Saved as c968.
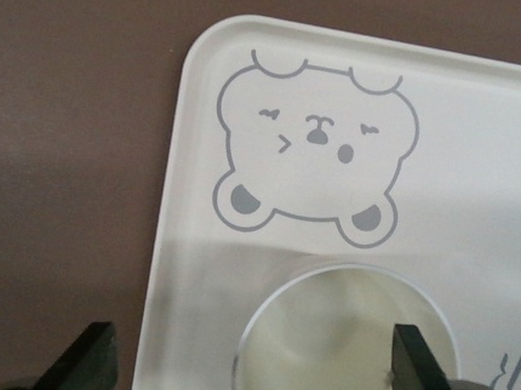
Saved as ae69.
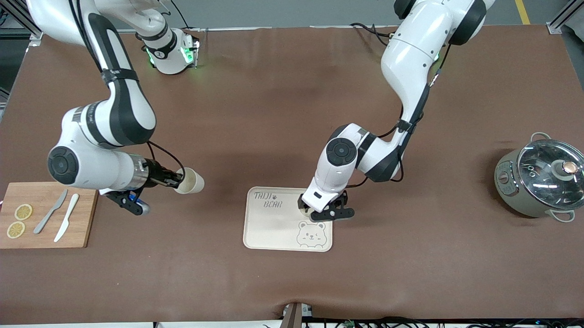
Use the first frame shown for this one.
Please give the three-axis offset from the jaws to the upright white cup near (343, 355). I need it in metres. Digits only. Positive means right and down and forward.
+0.040, +0.035, +0.066
